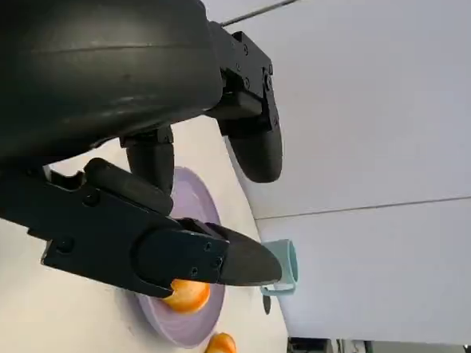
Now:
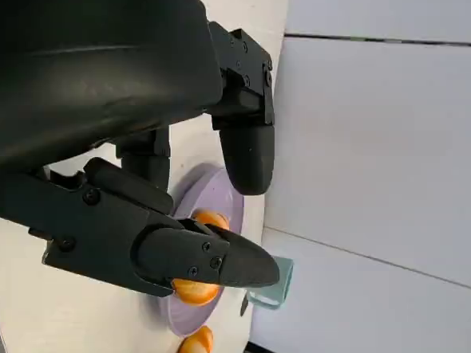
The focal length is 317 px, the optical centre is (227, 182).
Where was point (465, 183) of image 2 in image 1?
[417, 101]
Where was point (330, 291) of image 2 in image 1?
[342, 255]
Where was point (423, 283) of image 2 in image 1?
[423, 212]
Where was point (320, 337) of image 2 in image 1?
[353, 305]
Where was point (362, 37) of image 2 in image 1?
[266, 4]
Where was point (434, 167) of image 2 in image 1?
[383, 97]
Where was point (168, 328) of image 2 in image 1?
[174, 346]
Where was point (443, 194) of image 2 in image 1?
[402, 119]
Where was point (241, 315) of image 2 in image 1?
[267, 312]
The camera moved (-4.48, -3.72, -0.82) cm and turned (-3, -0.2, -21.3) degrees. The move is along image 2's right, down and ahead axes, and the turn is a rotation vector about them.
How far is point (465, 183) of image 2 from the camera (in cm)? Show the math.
Match in image 1: (417, 101)
Lens distortion: small
Without the rotation = (417, 101) rotated by (3, 0.2, 21.3) degrees = (440, 159)
Parallax in x = 440 - 465 = -25 px
Pixels from centre = 440 - 227 = 213 px
Depth = (focal length · move right - pixels from centre · move ahead) / parallax = (317 · (-4.48) - 213 · (-0.82)) / (-25) = (-1420.16 - (-174.66)) / (-25) = -1245.5 / (-25) = 49.8 cm
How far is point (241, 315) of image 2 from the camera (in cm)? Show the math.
Match in image 1: (267, 312)
Lens distortion: small
Without the rotation = (267, 312) rotated by (3, 0.2, 21.3) degrees = (221, 299)
Parallax in x = 221 - 241 = -20 px
Pixels from centre = 221 - 227 = -6 px
Depth = (focal length · move right - pixels from centre · move ahead) / parallax = (317 · (-4.48) - (-6) · (-0.82)) / (-20) = (-1420.16 - 4.92) / (-20) = -1425.08 / (-20) = 71.3 cm
